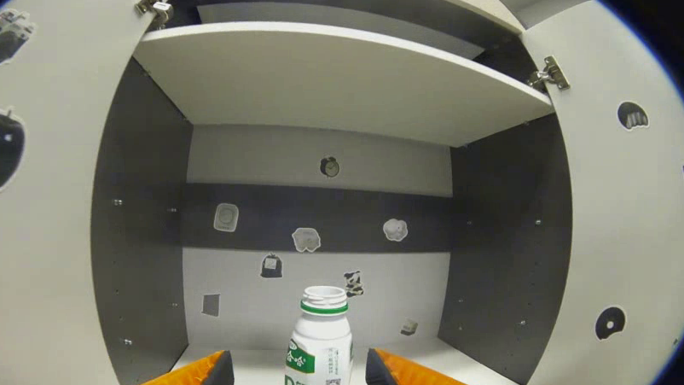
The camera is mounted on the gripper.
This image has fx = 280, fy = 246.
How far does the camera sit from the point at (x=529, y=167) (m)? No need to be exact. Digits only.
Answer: 0.33
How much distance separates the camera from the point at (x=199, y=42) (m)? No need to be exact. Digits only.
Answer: 0.20
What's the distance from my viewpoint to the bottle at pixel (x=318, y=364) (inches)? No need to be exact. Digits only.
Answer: 7
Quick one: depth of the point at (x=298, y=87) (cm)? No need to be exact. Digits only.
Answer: 31
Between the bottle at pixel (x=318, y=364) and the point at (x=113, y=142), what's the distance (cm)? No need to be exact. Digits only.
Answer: 28
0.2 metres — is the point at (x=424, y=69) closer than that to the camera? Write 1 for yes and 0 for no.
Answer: 0
